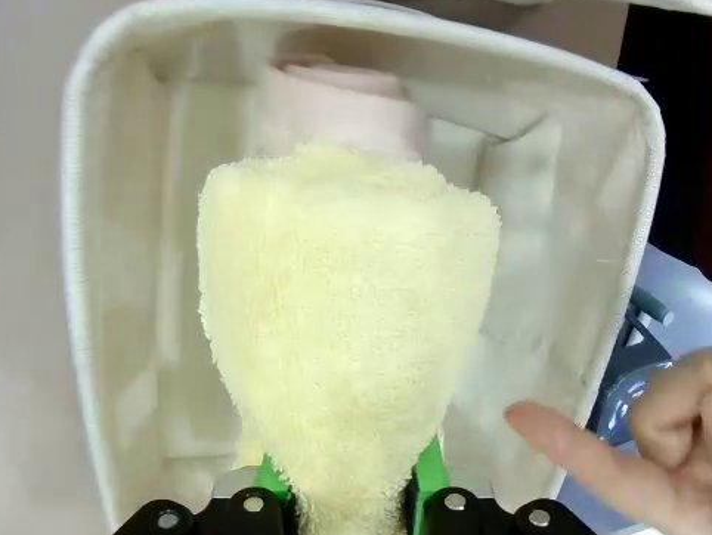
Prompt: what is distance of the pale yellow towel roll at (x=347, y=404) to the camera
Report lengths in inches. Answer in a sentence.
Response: Measured from the camera, the pale yellow towel roll at (x=347, y=404) is 4.3 in away.

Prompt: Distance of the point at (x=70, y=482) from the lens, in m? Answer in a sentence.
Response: From the viewpoint of this photo, the point at (x=70, y=482) is 0.308 m away.

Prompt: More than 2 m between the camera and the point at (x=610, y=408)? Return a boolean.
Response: false

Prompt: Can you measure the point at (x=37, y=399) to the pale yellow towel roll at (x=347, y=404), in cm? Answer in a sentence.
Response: The straight-line distance between the point at (x=37, y=399) and the pale yellow towel roll at (x=347, y=404) is 26.2 cm.

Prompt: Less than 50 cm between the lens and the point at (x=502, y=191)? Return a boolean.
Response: true

